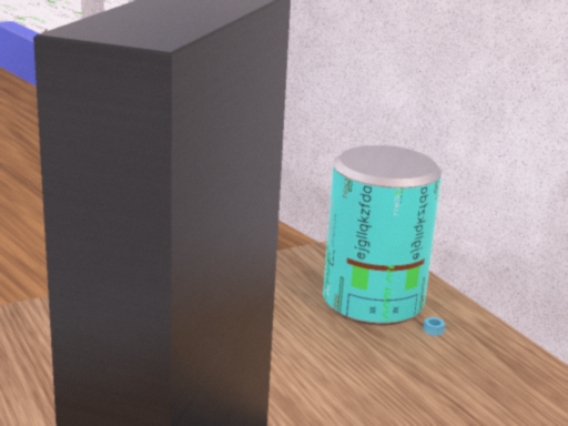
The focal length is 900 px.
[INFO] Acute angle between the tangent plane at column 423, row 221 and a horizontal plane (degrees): 90°
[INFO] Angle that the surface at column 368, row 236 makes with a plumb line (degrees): 0°
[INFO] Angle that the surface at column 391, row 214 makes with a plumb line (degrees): 0°
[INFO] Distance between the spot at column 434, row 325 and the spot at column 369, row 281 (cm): 6 centimetres
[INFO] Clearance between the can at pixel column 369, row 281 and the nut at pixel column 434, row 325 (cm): 1 centimetre
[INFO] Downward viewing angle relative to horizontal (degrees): 23°
